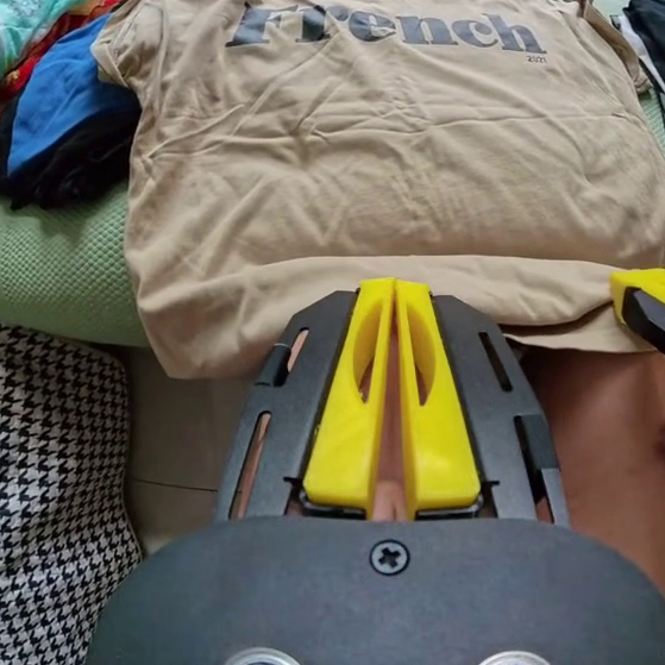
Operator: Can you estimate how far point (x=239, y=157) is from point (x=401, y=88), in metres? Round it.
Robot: ~0.17 meters
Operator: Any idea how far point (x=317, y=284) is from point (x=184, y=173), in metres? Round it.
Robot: ~0.17 meters
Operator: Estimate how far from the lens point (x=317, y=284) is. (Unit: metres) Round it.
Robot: ~0.24 meters
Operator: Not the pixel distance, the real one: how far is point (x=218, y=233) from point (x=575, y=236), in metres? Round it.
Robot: ~0.30 meters
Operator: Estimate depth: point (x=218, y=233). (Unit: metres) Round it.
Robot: ~0.26 meters
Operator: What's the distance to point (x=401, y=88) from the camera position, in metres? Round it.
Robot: ~0.26 meters
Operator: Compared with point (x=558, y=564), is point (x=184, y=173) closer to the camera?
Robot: no
